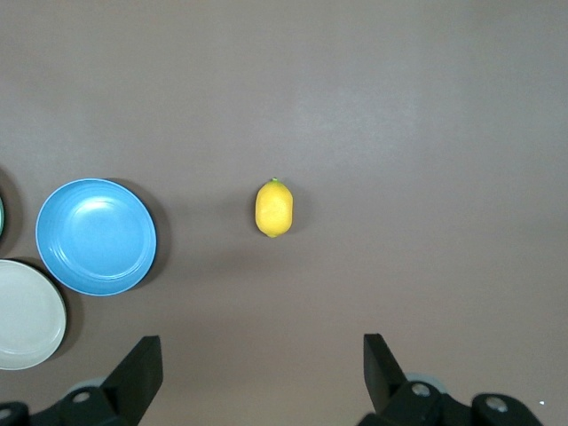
Question: Would the tool's pointing direction hit within 2 centimeters of the lemon?
Answer: no

Question: Give the depth of the lemon relative to the camera. Use centimetres. Reply in plain English.
Answer: Maybe 50.4 centimeters.

